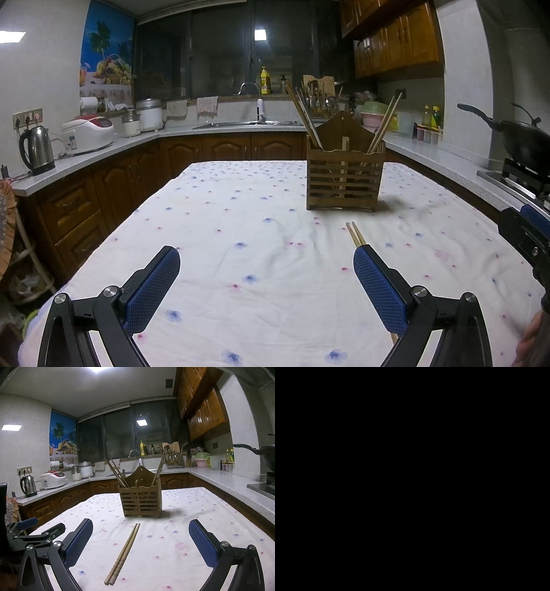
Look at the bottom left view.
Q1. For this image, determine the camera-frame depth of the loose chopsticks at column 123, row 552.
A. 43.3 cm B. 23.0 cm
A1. B. 23.0 cm

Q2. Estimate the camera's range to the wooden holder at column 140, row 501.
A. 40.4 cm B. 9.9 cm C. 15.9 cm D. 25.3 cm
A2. A. 40.4 cm

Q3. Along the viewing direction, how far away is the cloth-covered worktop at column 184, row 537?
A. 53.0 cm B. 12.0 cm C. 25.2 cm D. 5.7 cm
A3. C. 25.2 cm

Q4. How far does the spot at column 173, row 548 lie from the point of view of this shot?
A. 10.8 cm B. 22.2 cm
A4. B. 22.2 cm

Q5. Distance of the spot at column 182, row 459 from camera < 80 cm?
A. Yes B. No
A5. B. No

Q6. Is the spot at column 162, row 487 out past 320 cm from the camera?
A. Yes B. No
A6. B. No

